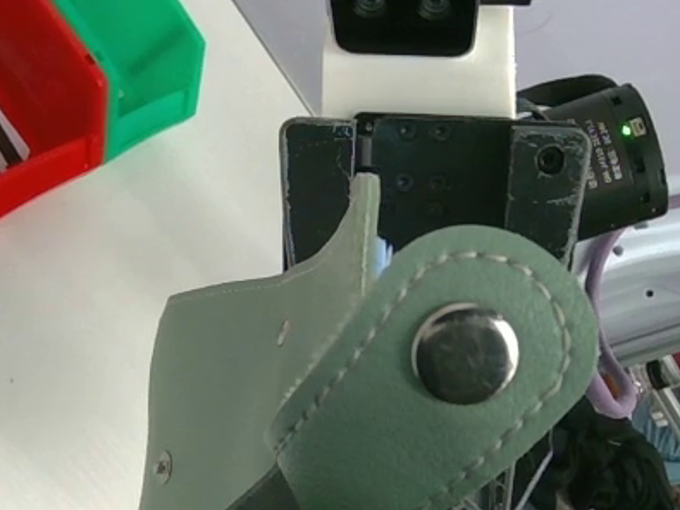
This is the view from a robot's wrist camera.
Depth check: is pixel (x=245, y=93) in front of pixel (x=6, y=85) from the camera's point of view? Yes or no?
No
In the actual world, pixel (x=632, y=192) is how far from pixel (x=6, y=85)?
42.5 centimetres
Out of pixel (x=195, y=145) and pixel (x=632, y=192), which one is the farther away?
Pixel (x=195, y=145)
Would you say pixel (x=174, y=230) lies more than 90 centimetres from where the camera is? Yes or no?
No
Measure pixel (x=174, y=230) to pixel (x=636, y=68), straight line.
49.5 centimetres
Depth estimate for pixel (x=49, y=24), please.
49.2 centimetres
